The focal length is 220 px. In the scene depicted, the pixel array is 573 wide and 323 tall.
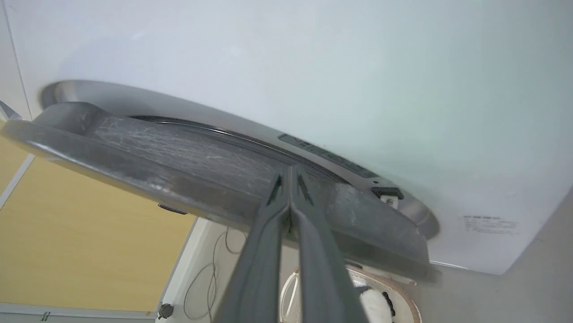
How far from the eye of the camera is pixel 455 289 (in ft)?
1.571

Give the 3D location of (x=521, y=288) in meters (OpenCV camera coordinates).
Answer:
(0.478, 0.261, 0.414)

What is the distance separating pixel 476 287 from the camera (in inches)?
18.04

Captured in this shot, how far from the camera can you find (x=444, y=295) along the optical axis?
485 millimetres

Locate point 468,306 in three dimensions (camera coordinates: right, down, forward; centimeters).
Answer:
(39.5, 31.7, 45.3)

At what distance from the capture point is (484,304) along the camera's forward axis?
1.439 feet

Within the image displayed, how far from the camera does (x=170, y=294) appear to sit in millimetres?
1092

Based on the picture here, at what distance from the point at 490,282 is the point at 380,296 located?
23.3 cm

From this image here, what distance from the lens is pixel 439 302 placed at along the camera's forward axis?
48.5cm

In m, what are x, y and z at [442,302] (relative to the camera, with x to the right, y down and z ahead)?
(0.357, 0.323, 0.482)

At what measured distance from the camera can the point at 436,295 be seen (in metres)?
0.492

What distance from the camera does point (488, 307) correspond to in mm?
433

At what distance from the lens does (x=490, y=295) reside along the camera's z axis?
44.0 cm
